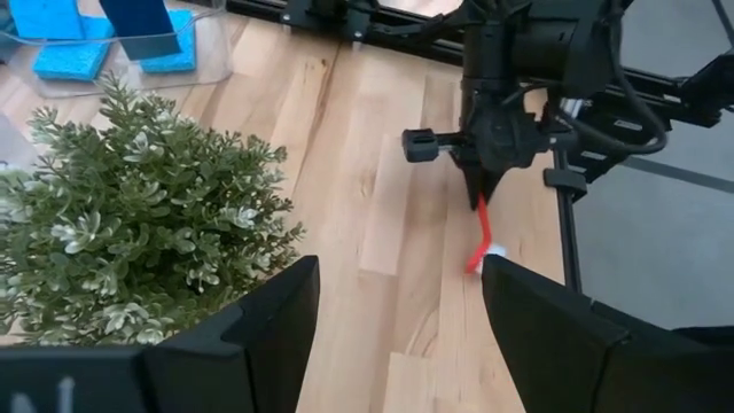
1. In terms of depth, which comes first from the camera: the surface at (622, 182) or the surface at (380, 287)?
the surface at (380, 287)
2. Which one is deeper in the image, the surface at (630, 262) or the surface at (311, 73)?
the surface at (630, 262)
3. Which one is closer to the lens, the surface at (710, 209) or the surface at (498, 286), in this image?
the surface at (498, 286)
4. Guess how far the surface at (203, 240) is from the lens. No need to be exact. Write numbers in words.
twenty-one centimetres
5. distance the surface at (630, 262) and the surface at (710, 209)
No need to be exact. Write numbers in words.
fifty-six centimetres
